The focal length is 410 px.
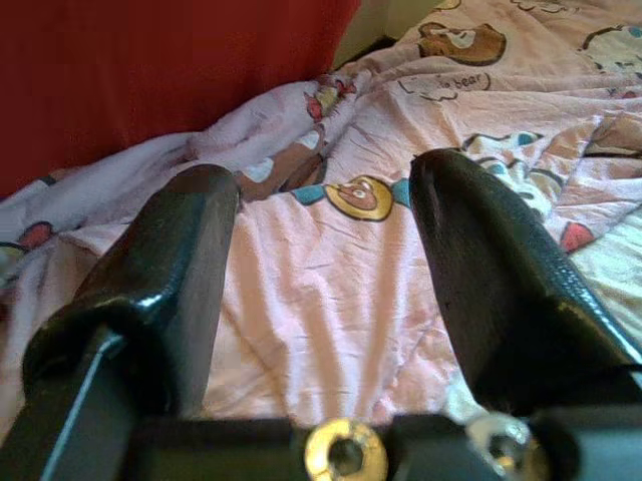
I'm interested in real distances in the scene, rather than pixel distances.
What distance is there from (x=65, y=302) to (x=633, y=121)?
2.325 feet

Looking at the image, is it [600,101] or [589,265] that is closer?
[589,265]

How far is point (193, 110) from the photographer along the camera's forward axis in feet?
1.676

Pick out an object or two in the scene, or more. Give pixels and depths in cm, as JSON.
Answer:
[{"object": "pink blanket", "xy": [330, 302], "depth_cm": 36.5}]

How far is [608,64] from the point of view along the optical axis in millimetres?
767

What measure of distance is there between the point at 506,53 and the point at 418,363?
66.4 cm

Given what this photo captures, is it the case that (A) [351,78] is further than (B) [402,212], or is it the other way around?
(A) [351,78]

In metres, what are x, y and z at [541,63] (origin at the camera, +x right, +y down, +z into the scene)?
(0.416, -0.323, 0.745)

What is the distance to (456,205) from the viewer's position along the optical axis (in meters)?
0.073

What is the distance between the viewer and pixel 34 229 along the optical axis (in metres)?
0.385

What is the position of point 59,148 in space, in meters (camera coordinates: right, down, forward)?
(-0.261, -0.090, 0.410)

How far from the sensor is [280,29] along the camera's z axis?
1.654 feet

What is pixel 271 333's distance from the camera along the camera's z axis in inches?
13.08

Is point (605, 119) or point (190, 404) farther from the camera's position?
point (605, 119)

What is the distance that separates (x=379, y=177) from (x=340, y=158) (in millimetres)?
75

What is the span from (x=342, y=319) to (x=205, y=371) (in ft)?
0.953

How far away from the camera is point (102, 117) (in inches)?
16.34

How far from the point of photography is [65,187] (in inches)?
16.50
